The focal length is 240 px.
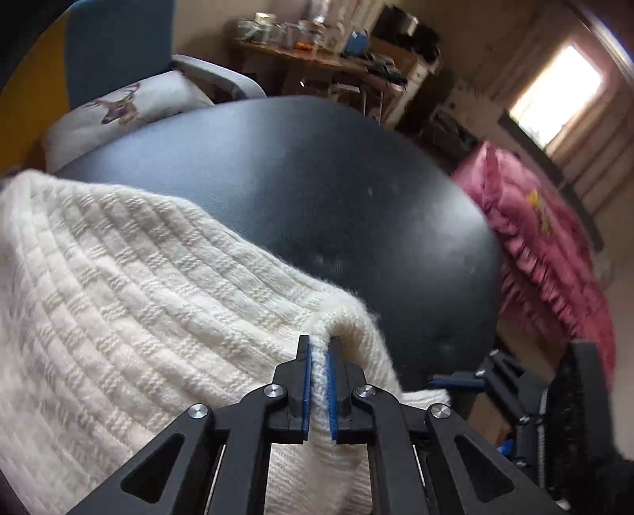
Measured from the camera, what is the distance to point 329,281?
0.705 feet

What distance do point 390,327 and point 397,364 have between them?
3.5 centimetres

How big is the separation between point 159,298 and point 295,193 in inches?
7.17

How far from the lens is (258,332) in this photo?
5.71 inches

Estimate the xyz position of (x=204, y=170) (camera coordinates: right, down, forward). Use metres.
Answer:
(-0.125, -0.121, 0.236)

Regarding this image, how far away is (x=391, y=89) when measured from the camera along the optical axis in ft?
3.725

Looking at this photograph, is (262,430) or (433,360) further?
(433,360)

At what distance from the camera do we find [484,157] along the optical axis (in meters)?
1.069

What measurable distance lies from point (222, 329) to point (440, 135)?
262.1 cm

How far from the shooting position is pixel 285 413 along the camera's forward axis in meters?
0.068

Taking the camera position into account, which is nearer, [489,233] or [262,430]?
[262,430]

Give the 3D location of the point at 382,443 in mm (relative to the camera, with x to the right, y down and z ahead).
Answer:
(17, 42, 50)

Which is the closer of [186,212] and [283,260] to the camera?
[186,212]

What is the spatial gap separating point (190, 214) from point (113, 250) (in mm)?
72

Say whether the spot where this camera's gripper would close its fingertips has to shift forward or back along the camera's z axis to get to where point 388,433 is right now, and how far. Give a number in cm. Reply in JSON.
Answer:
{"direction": "back", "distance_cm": 7.7}

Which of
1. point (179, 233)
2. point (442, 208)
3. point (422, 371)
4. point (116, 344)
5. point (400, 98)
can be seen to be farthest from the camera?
point (400, 98)

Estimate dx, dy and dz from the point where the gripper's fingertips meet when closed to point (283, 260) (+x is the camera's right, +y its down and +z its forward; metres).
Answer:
(-0.028, -0.050, 0.081)

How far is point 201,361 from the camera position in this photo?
0.123 metres

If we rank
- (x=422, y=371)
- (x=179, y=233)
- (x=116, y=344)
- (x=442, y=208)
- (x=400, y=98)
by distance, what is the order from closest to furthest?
(x=116, y=344) < (x=179, y=233) < (x=422, y=371) < (x=442, y=208) < (x=400, y=98)

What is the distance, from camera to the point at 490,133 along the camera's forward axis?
1.664 meters

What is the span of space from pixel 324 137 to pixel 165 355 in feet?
1.218

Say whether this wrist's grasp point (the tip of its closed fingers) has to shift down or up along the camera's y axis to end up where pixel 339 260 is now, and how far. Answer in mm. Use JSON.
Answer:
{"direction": "up", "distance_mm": 52}

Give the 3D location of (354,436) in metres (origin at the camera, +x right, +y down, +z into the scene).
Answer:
(0.012, 0.047, 0.061)

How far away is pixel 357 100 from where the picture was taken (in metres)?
1.169

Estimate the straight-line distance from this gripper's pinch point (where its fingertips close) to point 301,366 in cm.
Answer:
4.0

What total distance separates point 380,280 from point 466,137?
252.5 centimetres

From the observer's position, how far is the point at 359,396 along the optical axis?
7.0 centimetres
